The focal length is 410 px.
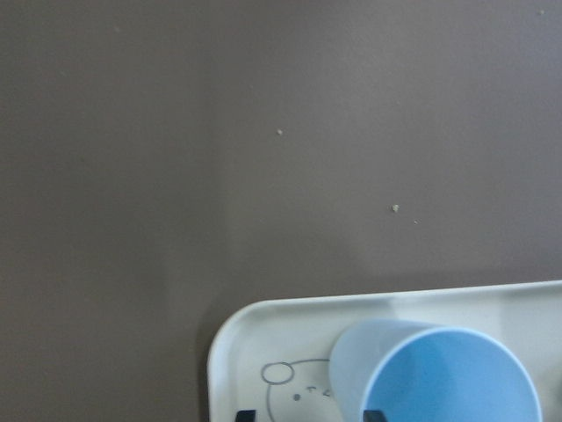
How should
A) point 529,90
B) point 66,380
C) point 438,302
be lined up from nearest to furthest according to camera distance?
point 66,380, point 438,302, point 529,90

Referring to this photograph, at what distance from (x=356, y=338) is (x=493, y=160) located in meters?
0.147

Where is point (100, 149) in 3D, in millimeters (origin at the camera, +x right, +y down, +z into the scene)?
(-100, -35, 226)

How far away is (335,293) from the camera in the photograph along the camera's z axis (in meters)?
0.242

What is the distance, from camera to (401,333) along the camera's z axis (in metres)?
0.208

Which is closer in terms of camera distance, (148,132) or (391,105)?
(148,132)

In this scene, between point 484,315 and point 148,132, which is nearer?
point 148,132

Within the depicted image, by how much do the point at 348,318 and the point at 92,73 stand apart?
202 mm

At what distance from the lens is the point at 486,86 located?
0.885 ft

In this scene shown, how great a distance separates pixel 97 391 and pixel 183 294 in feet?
0.218

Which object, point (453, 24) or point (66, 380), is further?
point (453, 24)

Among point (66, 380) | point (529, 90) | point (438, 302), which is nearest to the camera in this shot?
point (66, 380)

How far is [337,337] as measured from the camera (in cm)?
23.9

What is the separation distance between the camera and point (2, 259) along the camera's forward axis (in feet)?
0.702

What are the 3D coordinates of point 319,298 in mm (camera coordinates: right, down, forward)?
(22, 49, 234)

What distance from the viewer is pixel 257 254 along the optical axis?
0.236 m

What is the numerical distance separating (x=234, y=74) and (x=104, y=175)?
0.311 ft

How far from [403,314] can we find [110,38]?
0.771 ft

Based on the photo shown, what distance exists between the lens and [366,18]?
0.850 feet

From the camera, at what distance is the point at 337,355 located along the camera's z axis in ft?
0.754

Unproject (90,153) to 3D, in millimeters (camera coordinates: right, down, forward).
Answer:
(-105, -33, 225)

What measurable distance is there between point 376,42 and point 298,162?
0.094m

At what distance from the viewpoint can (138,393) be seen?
0.220 m
